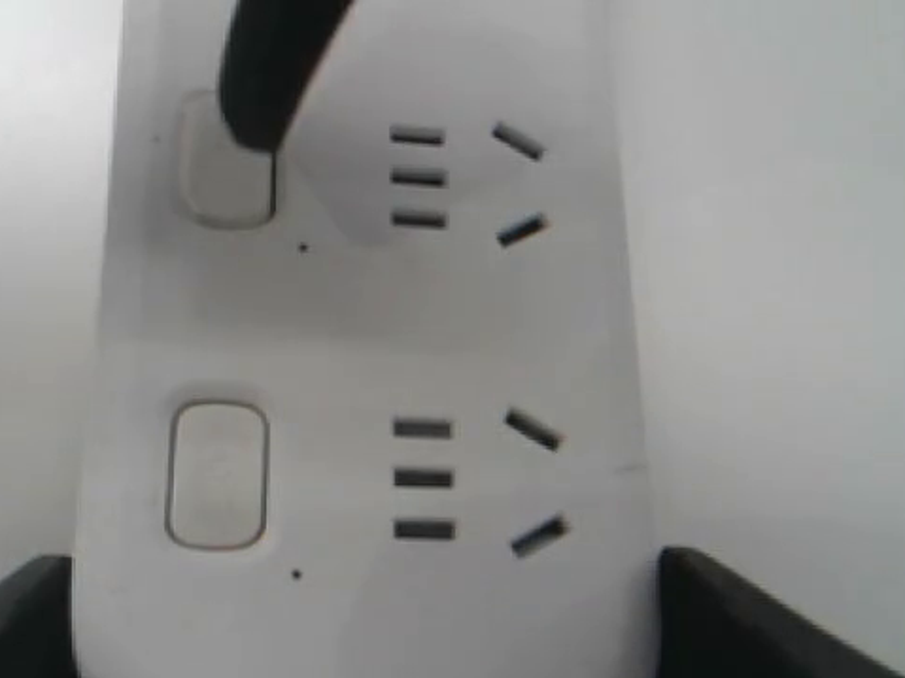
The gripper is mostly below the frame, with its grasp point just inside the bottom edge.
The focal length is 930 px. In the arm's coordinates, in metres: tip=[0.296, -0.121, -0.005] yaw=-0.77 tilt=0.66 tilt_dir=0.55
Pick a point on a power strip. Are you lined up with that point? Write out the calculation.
Power strip: at (359, 626)
Going straight down, the gripper lands at: (368, 659)
Offset right in the image ≈ -0.005 m
Offset up in the image ≈ 0.004 m
Image right, in the arm's axes = (cos(yaw), sin(yaw)) = (cos(-0.77), sin(-0.77)) = (0.718, -0.696)
Image up, in the arm's axes = (-sin(yaw), cos(yaw)) = (0.696, 0.718)
Move = offset right · image right + offset up · image up = -0.005 · (0.718, -0.696) + 0.004 · (0.696, 0.718) = (-0.001, 0.006) m
Target = tip + move = (0.296, -0.121) + (-0.001, 0.006) = (0.295, -0.115) m
Distance to move = √((-0.001)² + 0.006²) = 0.006 m
Lined up (within 0.02 m)? 0.006 < 0.02, so yes
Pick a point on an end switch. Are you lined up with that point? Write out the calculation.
End switch: at (218, 474)
Going straight down, the gripper lands at: (368, 659)
Offset right in the image ≈ -0.021 m
Offset up in the image ≈ 0.020 m
Image right, in the arm's axes = (cos(yaw), sin(yaw)) = (cos(-0.77), sin(-0.77)) = (0.718, -0.696)
Image up, in the arm's axes = (-sin(yaw), cos(yaw)) = (0.696, 0.718)
Move = offset right · image right + offset up · image up = -0.021 · (0.718, -0.696) + 0.020 · (0.696, 0.718) = (-0.001, 0.029) m
Target = tip + move = (0.296, -0.121) + (-0.001, 0.029) = (0.295, -0.092) m
Distance to move = √((-0.001)² + 0.029²) = 0.029 m
Lined up (within 0.02 m)? 0.029 ≥ 0.02, so no
